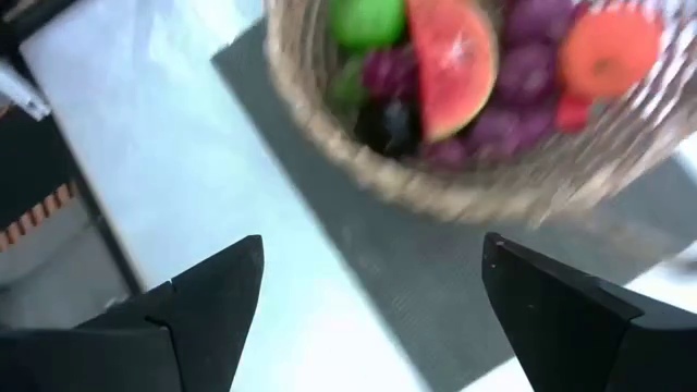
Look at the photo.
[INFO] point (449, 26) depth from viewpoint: 30.9 centimetres
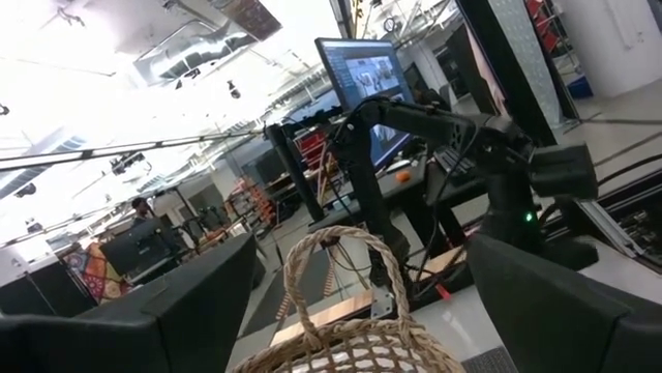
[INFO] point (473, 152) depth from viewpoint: 46.3 centimetres
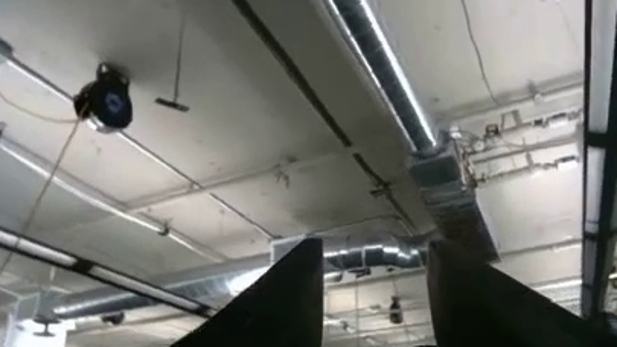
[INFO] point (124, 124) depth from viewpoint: 253.7 centimetres
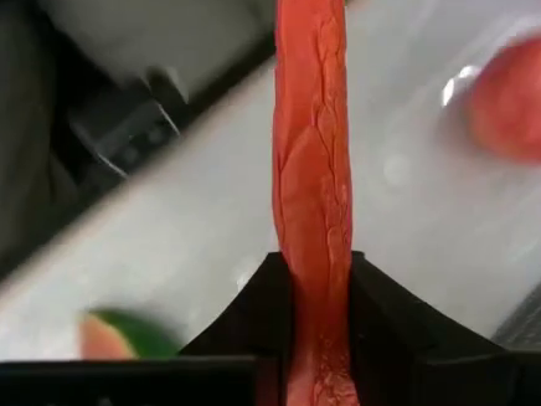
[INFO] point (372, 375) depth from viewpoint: 7.5 centimetres
